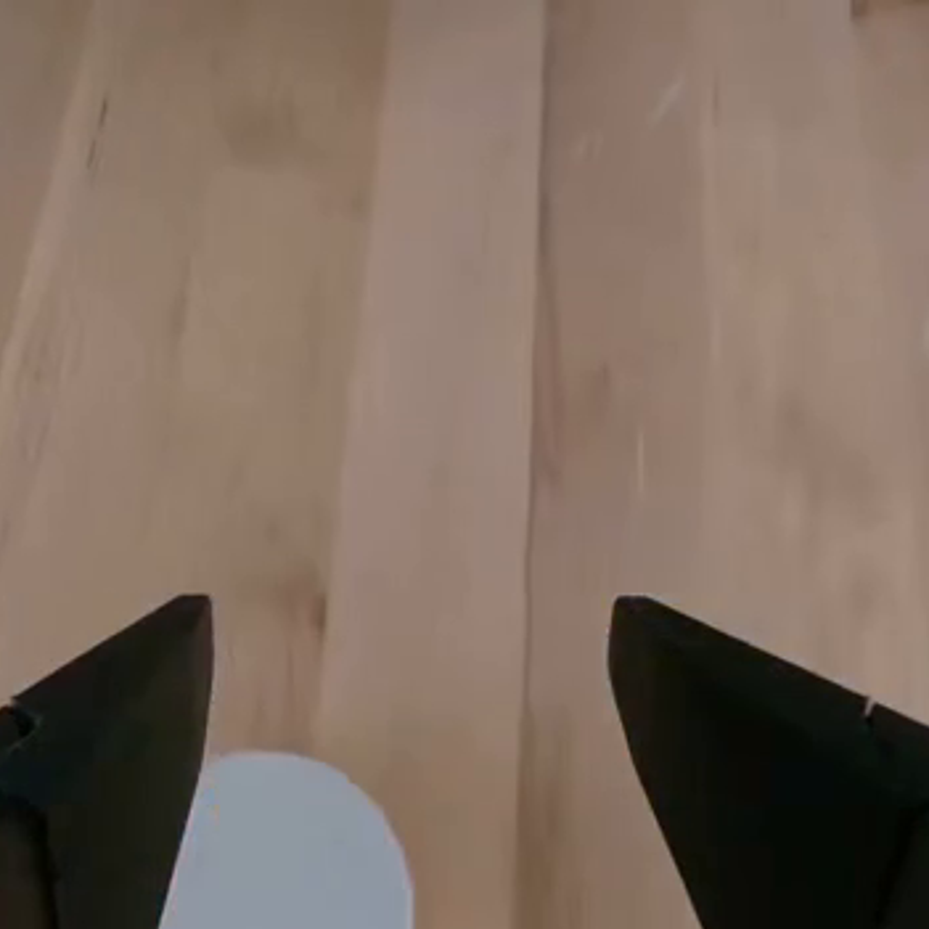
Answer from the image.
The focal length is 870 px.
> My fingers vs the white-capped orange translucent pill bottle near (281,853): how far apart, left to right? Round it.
2 centimetres left or so.
